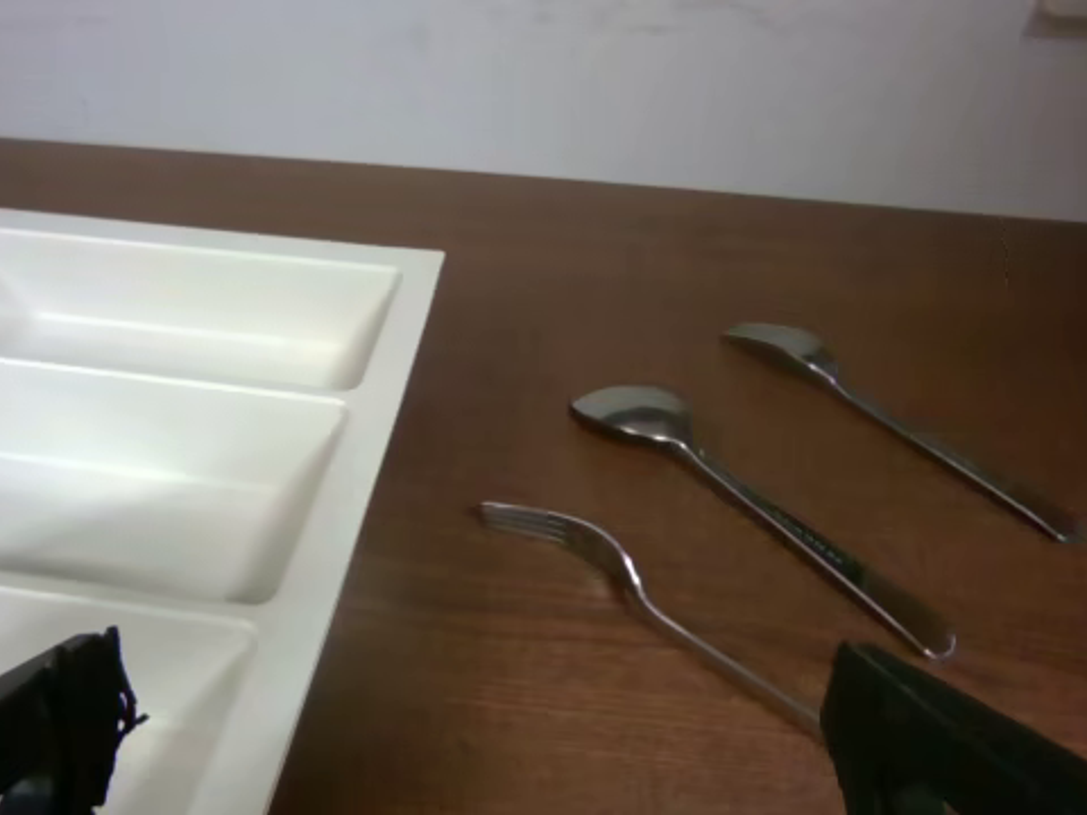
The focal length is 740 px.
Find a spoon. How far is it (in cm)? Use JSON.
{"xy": [635, 410], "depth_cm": 35.6}
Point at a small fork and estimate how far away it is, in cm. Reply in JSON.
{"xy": [583, 539], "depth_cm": 30.5}
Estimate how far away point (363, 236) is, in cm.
50.2
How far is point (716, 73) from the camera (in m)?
0.532
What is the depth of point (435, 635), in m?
0.270
